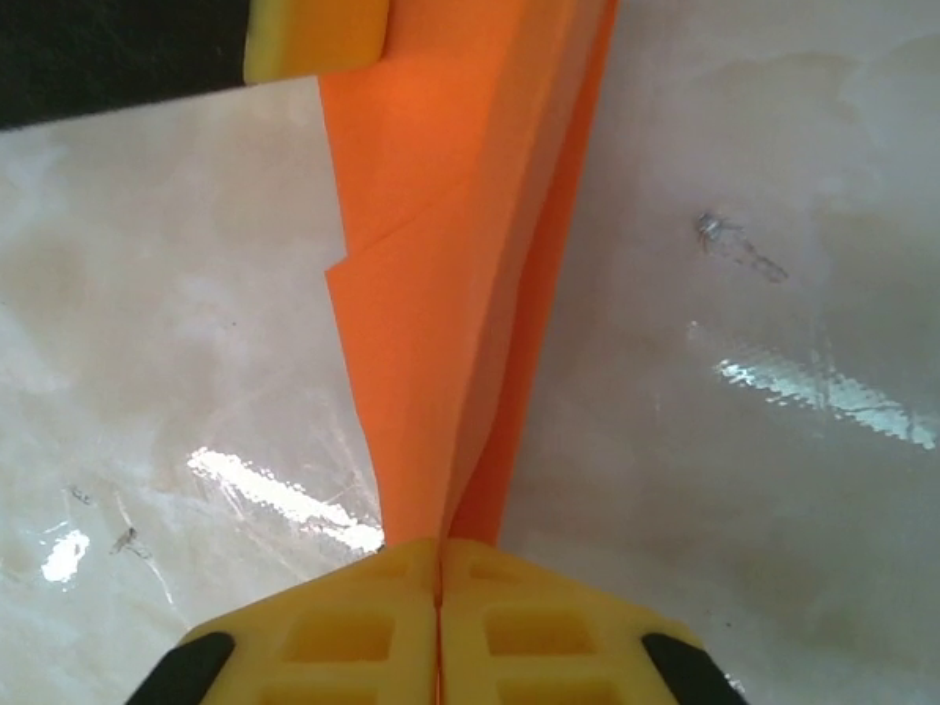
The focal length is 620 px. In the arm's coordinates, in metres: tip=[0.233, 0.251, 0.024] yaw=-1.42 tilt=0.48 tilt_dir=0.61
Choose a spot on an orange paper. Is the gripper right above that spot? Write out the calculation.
Orange paper: at (460, 137)
Where the gripper would land: (458, 539)
Offset right in the picture ~ 0.001 m
Offset up in the picture ~ 0.067 m
Picture right, in the arm's axes = (cos(yaw), sin(yaw)) = (cos(-1.42), sin(-1.42)) = (0.150, -0.989)
Picture up, in the arm's axes = (-sin(yaw), cos(yaw)) = (0.989, 0.150)
Move = offset right * picture right + offset up * picture up = 0.001 * (0.150, -0.989) + 0.067 * (0.989, 0.150) = (0.066, 0.009) m
Goal = tip + move = (0.233, 0.251) + (0.066, 0.009) = (0.299, 0.260) m
Distance to move = sqrt(0.066**2 + 0.009**2) = 0.067 m
Lined up (within 0.02 m)? 0.067 >= 0.02, so no
